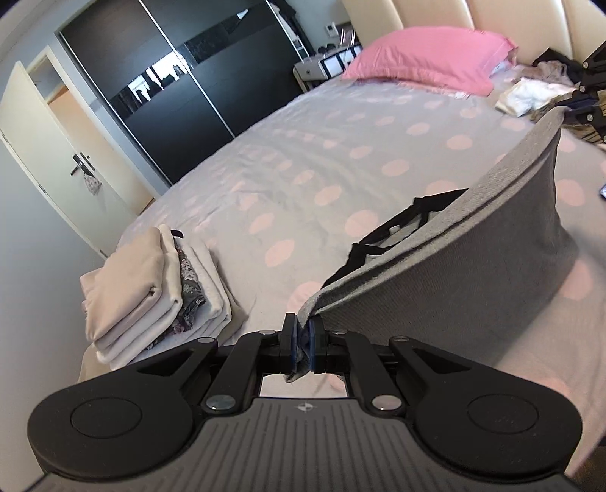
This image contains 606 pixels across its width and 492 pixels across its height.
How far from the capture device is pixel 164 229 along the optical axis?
22.51 inches

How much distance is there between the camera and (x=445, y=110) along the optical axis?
0.686m

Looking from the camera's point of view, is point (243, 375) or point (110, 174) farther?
point (110, 174)

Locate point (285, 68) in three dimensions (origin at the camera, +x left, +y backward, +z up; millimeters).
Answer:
(171, -2114, 1644)

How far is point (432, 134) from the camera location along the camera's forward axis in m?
0.625

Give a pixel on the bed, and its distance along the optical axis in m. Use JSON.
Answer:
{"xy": [303, 159], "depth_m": 0.839}

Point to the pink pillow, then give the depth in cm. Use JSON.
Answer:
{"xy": [428, 56], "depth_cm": 77.7}

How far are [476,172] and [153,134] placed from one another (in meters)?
2.346

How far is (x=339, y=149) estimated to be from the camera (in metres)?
0.782

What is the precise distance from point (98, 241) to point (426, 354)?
2.670 metres

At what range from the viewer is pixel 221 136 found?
2.223 meters

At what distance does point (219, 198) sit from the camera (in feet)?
3.080

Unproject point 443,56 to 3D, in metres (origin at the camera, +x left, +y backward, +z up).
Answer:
(-0.497, -0.734, 0.704)

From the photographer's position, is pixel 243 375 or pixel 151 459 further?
pixel 243 375

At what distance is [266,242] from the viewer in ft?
2.043

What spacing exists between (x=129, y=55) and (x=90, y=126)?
0.675m

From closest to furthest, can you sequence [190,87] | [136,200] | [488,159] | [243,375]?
1. [243,375]
2. [488,159]
3. [190,87]
4. [136,200]

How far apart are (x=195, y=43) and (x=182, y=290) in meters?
2.300

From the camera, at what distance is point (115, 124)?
5.740 feet
